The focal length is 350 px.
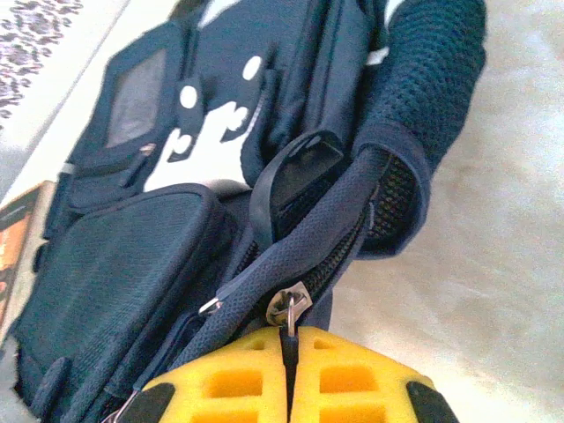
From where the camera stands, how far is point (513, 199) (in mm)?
168

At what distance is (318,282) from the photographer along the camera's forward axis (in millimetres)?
87

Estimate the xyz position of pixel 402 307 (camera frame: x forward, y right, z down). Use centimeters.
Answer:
(17.6, 6.1, 4.7)

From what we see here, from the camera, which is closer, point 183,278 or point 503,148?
point 183,278

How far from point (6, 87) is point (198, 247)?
60.7 centimetres

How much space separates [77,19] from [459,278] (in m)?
0.684

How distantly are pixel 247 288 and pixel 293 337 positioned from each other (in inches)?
0.68

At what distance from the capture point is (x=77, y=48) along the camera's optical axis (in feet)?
1.911

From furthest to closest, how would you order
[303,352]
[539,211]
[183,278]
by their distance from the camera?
[539,211] > [183,278] > [303,352]

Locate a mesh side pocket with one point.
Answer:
(423, 80)

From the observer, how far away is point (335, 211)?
0.083 m

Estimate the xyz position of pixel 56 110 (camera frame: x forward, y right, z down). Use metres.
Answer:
(0.593, -0.389, -0.181)

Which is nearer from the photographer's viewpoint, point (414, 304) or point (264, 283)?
point (264, 283)

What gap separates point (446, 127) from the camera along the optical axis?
3.72 inches

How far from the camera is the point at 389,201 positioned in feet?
0.319

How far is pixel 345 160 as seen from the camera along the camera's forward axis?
0.105m

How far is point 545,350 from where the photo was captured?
0.141m

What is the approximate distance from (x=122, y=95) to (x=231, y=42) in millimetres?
143
